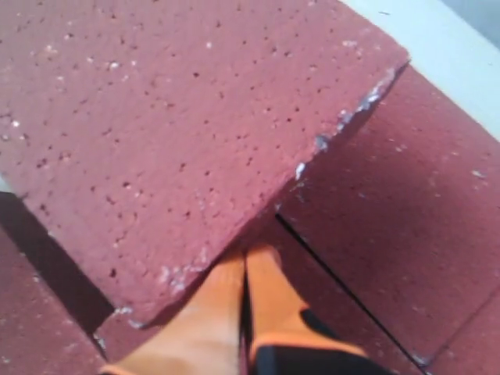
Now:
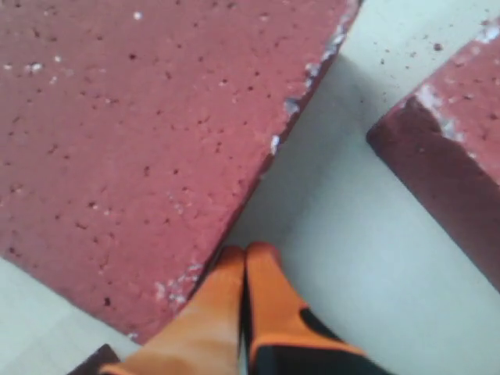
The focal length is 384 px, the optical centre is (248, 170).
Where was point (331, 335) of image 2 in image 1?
on the gripper
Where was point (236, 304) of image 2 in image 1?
on the gripper
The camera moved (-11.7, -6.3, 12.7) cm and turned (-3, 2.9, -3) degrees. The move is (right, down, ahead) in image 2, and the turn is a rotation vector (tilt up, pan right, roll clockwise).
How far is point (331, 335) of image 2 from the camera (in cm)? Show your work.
In image 1: it moves with the camera, so can't triangulate
Depth by eye ≈ 7.2 cm
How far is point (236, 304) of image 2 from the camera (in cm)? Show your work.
In image 1: it moves with the camera, so can't triangulate
Depth by eye ≈ 8.3 cm
